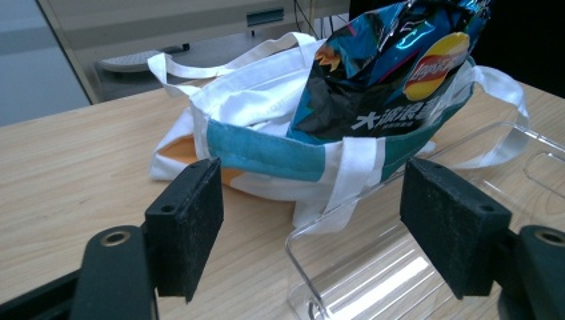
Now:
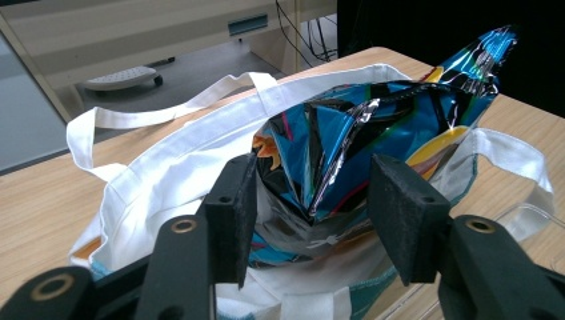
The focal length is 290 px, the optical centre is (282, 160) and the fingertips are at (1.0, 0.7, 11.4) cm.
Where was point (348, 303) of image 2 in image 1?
[383, 152]
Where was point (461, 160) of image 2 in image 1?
[461, 89]
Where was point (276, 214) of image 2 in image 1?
[332, 99]
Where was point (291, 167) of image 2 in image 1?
[354, 52]
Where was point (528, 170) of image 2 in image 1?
[511, 97]
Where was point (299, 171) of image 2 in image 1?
[362, 49]
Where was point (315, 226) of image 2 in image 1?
[365, 93]
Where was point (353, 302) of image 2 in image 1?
[386, 154]
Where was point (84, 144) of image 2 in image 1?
[161, 75]
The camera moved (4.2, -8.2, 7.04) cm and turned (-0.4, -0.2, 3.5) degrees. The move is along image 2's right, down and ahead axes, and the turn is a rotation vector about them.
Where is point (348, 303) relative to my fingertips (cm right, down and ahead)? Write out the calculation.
In image 1: (383, 152)
Lens distortion: small
With the camera's turn undone = (383, 152) rotated by (0.4, 0.2, -3.5) degrees = (383, 144)
Shift in y = 144 - 303 = -159 px
Pixels from centre = 144 - 160 = -16 px
Depth = (focal length * move down - pixels from centre * move ahead) / shift = (290 * (-8.2) - (-16) * 7.04) / (-159) = (-2378 - (-112.64)) / (-159) = -2265.36 / (-159) = 14.2 cm
Right of the camera = (x - centre x) * depth / focal length = (348 - 282) * 14.2 / 290 = 3.2 cm
Down from the camera = (y - centre y) * depth / focal length = (303 - 160) * 14.2 / 290 = 7.0 cm
Offset = (right, down, depth) - fingertips = (3.2, 7.0, 14.2) - (1.0, 0.7, 11.4) = (2.2, 6.3, 2.8) cm
If I closed now, would that point be between the fingertips? no
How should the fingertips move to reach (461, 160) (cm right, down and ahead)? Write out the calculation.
In image 1: (461, 89)
Lens distortion: small
With the camera's turn undone = (461, 89) rotated by (0.4, 0.2, -3.5) degrees = (458, 76)
Shift in y = 76 - 160 = -84 px
Pixels from centre = 76 - 160 = -84 px
Depth = (focal length * move down - pixels from centre * move ahead) / shift = (290 * (-8.2) - (-84) * 7.04) / (-84) = (-2378 - (-591.36)) / (-84) = -1786.64 / (-84) = 21.3 cm
Right of the camera = (x - centre x) * depth / focal length = (461 - 282) * 21.3 / 290 = 13.1 cm
Down from the camera = (y - centre y) * depth / focal length = (160 - 160) * 21.3 / 290 = 0.0 cm
Offset = (right, down, depth) - fingertips = (13.1, 0.0, 21.3) - (1.0, 0.7, 11.4) = (12.1, -0.7, 9.9) cm
If I closed now, would that point be between the fingertips? no
